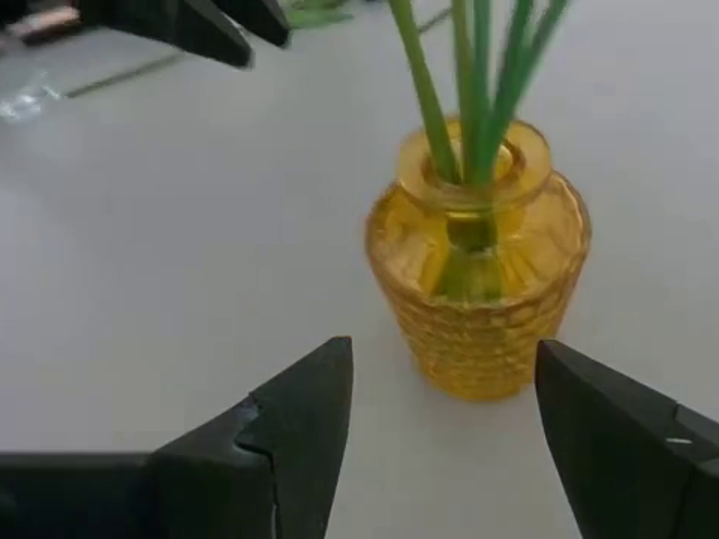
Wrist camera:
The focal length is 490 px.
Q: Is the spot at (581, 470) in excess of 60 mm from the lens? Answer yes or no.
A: yes
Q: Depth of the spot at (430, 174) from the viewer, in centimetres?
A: 13.7
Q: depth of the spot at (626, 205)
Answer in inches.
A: 9.6
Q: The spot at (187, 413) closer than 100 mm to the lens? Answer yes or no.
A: no
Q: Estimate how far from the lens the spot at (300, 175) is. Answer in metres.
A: 0.318
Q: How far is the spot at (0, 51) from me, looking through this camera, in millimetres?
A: 428
